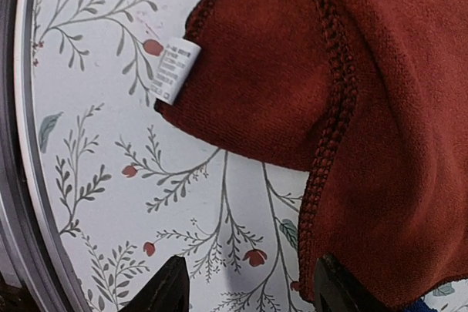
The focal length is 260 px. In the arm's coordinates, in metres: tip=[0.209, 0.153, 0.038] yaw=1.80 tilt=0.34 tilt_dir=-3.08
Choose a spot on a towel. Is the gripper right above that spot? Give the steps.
Towel: pixel (343, 67)
Going straight down, the gripper lands at: (246, 231)
Offset right in the image ≈ 0.038 m
Offset up in the image ≈ 0.077 m
Image right, in the arm's axes = (cos(yaw), sin(yaw)) = (cos(1.80), sin(1.80)) = (-0.227, 0.974)
Image up, in the arm's axes = (-sin(yaw), cos(yaw)) = (-0.974, -0.227)
Move = offset right × image right + offset up × image up = 0.038 × (-0.227, 0.974) + 0.077 × (-0.974, -0.227) = (-0.084, 0.020) m
New position = tip + move = (0.209, 0.153) + (-0.084, 0.020) = (0.125, 0.173) m
Length of the move = √((-0.084)² + 0.020²) = 0.086 m
Lined up (within 0.02 m)? 0.086 ≥ 0.02, so no
